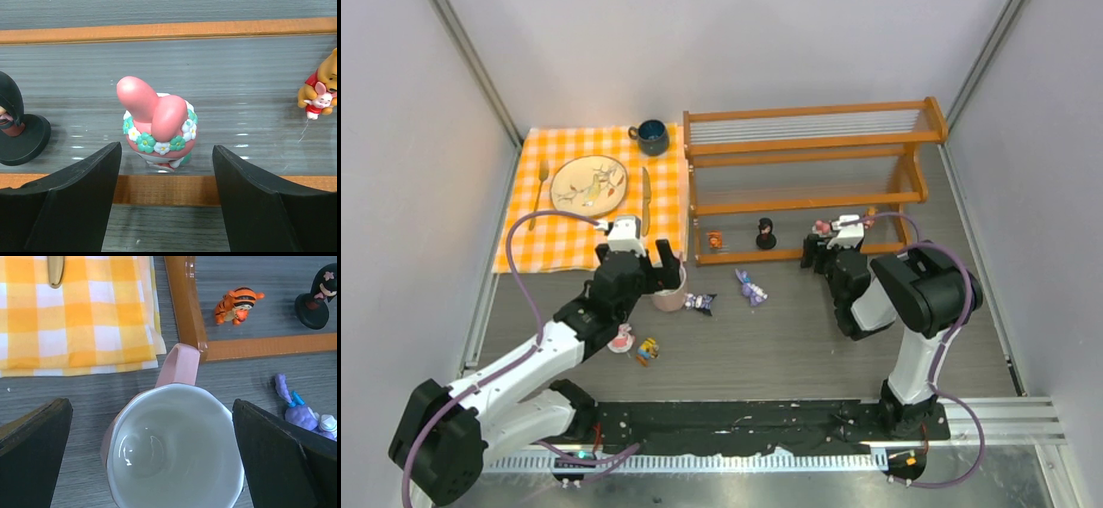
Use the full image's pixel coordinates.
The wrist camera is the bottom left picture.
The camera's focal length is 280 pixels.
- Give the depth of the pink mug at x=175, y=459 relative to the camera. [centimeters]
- 23.7 centimeters
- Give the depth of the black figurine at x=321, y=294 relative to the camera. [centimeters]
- 30.4 centimeters
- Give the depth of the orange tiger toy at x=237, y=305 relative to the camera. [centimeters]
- 25.4 centimeters
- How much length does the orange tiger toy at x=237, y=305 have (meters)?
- 0.046 meters
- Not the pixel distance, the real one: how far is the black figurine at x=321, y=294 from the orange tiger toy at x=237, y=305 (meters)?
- 0.119 meters
